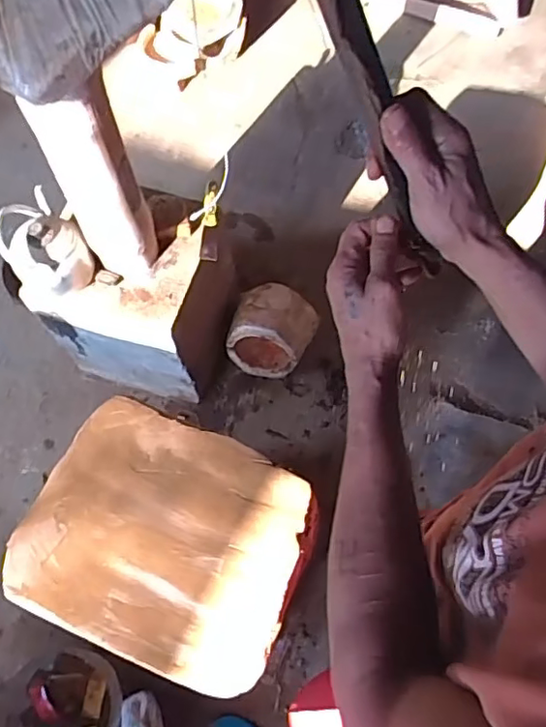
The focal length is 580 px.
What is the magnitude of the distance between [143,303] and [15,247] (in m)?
0.259

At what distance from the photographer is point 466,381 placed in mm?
1548

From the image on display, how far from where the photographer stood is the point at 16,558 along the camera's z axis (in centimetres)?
78.6

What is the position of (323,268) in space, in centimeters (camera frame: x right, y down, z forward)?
(15.3, -28.4, 173.5)

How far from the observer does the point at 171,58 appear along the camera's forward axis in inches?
74.05

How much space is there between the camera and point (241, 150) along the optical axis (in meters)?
1.821

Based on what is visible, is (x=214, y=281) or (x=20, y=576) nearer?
(x=20, y=576)

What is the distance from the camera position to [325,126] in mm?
1841

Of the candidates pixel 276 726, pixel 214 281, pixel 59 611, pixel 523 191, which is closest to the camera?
pixel 59 611

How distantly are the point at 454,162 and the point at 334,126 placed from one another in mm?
1530

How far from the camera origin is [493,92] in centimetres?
194.0

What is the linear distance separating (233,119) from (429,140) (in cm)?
179.7

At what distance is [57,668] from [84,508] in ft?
2.237

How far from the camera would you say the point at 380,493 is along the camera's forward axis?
16.26 inches

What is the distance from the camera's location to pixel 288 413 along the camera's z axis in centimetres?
151.9

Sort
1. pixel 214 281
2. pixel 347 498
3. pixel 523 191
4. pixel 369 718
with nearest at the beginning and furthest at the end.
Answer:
pixel 369 718, pixel 347 498, pixel 214 281, pixel 523 191

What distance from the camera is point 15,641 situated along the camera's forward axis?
4.198 feet

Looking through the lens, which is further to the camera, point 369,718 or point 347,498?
point 347,498

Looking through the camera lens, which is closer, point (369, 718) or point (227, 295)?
point (369, 718)

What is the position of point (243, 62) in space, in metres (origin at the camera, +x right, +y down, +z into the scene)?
(-0.096, -0.985, 1.931)

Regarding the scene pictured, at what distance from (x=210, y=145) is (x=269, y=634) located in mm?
1765

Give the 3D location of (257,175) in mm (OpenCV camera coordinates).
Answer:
(-46, -585, 1822)

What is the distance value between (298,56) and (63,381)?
52.06 inches
